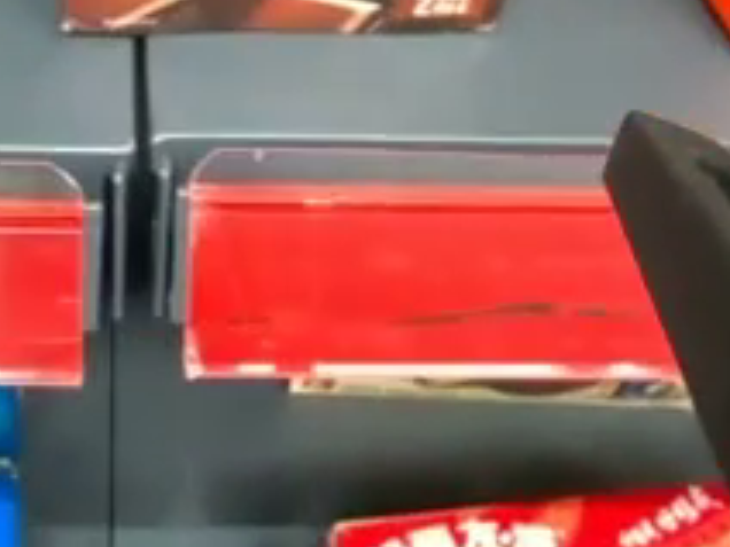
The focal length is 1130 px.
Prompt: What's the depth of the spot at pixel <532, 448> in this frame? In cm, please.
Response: ~64.2 centimeters

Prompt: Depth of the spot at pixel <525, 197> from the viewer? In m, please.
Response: ~0.215 meters

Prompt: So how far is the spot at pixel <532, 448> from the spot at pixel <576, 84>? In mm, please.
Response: ~433 millimeters

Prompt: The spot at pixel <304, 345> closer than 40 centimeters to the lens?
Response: Yep

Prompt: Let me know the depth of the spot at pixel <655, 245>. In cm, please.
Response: ~12.4 centimeters

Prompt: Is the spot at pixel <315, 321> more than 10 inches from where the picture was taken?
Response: Nope

